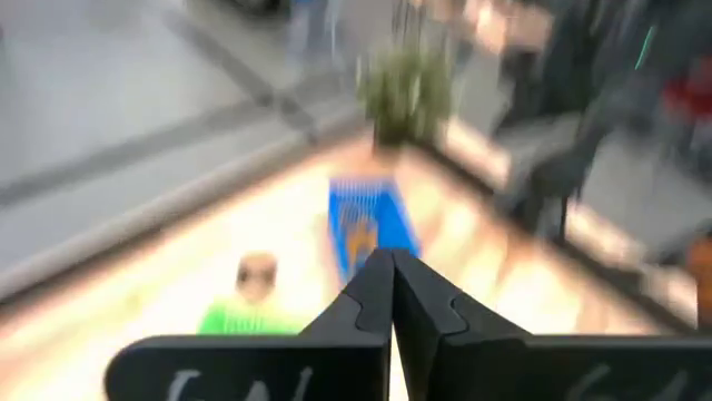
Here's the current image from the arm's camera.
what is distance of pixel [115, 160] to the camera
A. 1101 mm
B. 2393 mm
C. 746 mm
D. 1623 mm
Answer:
D
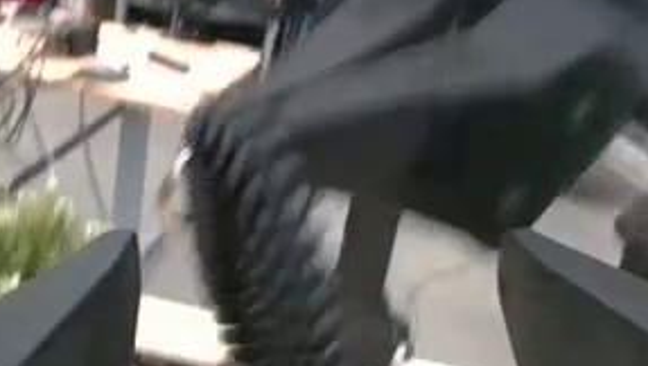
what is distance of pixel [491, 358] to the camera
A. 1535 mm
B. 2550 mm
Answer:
B
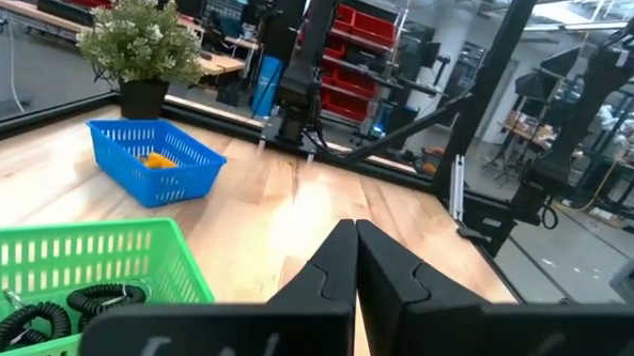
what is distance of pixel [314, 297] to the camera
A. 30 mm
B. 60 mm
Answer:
B
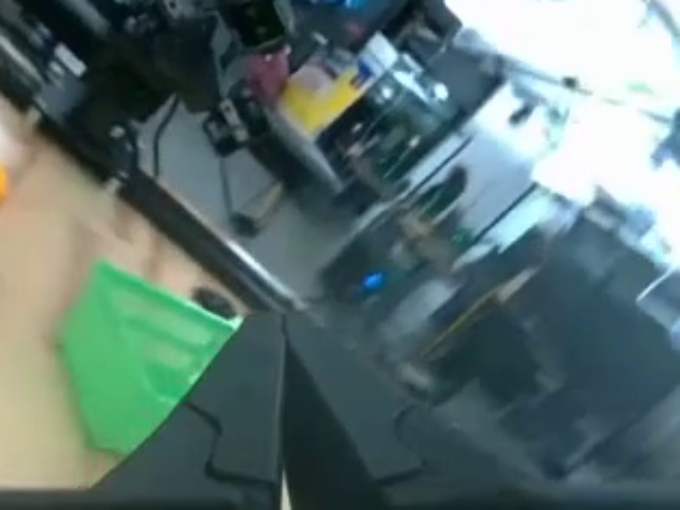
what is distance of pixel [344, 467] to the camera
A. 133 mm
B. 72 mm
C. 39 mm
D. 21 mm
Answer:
B
